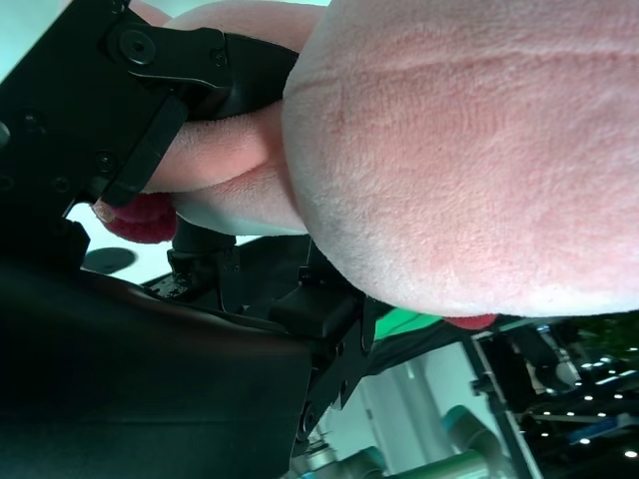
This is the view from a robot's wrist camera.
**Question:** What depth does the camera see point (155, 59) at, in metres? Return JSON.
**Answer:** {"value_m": 0.067}

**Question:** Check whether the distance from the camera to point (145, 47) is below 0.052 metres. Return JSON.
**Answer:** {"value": false}

